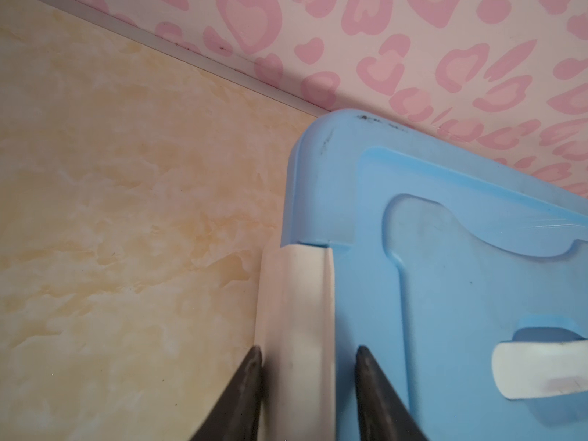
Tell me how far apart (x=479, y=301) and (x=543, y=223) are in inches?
3.78

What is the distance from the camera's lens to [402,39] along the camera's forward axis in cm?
28.7

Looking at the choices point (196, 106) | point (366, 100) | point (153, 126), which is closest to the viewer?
point (153, 126)

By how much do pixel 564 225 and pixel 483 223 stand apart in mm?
90

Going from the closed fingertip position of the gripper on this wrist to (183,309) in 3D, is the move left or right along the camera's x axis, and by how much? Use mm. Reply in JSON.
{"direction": "left", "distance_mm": 106}

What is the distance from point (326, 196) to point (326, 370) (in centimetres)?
6.1

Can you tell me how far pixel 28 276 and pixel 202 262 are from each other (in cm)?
12.6

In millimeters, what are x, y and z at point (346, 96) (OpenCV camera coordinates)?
(80, -174, 366)

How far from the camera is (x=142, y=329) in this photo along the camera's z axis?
0.728ft

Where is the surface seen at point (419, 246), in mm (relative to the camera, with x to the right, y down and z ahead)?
(65, 13, 124)

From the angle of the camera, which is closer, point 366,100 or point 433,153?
point 433,153

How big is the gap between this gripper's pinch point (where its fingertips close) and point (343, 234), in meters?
0.049

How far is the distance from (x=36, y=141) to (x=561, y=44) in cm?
55.2

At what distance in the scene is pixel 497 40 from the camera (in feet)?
0.894

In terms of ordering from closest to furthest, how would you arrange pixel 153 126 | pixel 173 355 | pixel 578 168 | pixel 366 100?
pixel 173 355 → pixel 153 126 → pixel 366 100 → pixel 578 168

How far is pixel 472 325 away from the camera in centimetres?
12.4

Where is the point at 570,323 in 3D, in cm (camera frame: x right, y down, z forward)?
(18.0, 6.2, 15.0)

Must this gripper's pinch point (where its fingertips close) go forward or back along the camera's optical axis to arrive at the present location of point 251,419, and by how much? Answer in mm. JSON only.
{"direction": "back", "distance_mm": 18}

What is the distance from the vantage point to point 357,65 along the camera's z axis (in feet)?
1.053

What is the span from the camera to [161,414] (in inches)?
8.31

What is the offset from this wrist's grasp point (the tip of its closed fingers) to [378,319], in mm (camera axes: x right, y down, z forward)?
(32, -10, 11)

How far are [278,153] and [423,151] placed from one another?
0.673 feet

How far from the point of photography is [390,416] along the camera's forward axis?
0.061 meters

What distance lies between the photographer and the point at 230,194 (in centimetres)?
28.1

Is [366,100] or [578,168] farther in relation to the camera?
[578,168]

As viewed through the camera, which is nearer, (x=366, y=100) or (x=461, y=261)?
(x=461, y=261)

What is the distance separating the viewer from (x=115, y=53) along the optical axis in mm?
279
